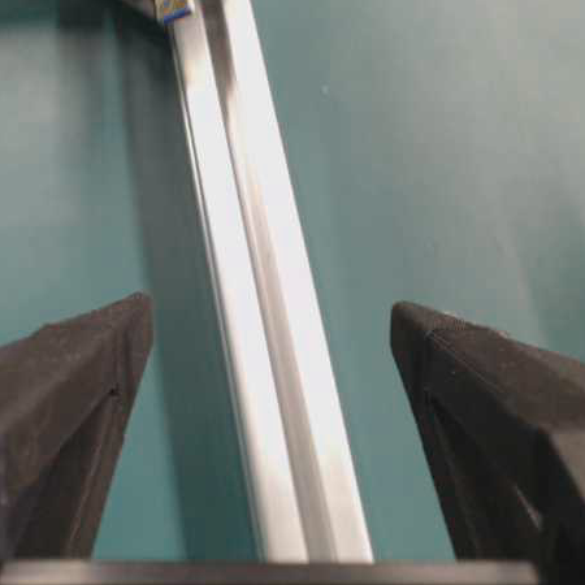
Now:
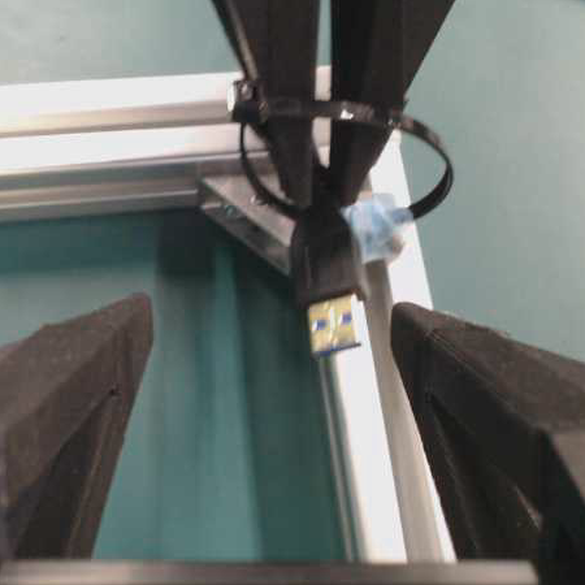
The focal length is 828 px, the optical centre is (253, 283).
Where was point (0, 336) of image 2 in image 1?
out of view
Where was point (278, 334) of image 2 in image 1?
[149, 63]
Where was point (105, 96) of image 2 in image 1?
out of view
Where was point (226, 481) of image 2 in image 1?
[111, 157]
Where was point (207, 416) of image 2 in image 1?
[96, 116]
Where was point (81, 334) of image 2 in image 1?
on the gripper
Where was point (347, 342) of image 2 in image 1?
[178, 5]
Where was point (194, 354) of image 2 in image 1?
[85, 77]
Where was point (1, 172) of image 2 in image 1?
out of view
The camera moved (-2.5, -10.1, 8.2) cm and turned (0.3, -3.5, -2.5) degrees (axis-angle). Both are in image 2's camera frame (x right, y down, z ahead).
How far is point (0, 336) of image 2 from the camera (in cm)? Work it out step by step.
Same point in image 1: out of view, so can't triangulate
Estimated depth ~ 23.9 cm
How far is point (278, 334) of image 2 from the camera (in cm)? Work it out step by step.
Same point in image 1: (149, 63)
Lens distortion: small
Without the rotation = (149, 63) rotated by (-0.3, 3.5, 2.5) degrees = (210, 66)
Parallax in y = 66 - 334 = -268 px
Pixels from centre = 66 - 283 = -217 px
Depth = (focal length * move down - pixels from centre * move ahead) / parallax = (828 * (-10.1) - (-217) * 8.2) / (-268) = (-8362.8 - (-1779.4)) / (-268) = -6583.4 / (-268) = 24.6 cm
